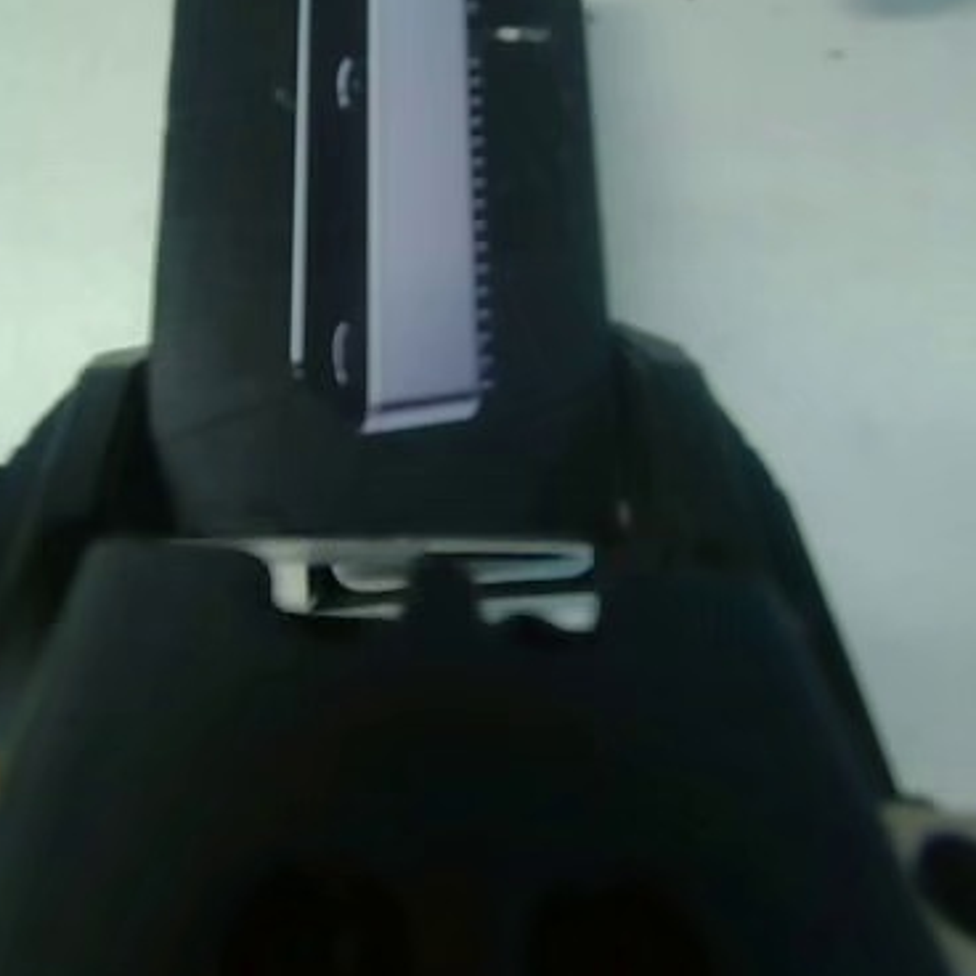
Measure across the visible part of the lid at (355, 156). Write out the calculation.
Real size ≈ 5.4 cm
Opposite edges: (168, 156), (592, 156)
Size in pixels = 592 − 168 = 424 px
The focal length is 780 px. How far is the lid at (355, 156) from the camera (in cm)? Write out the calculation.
Depth = focal length × real size / size in pixels = 780 × 5.4 / 424 = 9.9 cm
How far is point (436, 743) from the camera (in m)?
0.047
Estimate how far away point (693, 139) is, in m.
0.155
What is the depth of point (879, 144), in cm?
15.5
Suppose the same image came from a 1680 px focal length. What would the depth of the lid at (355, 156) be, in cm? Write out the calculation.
Depth = focal length × real size / size in pixels = 1680 × 5.4 / 424 = 21.4 cm
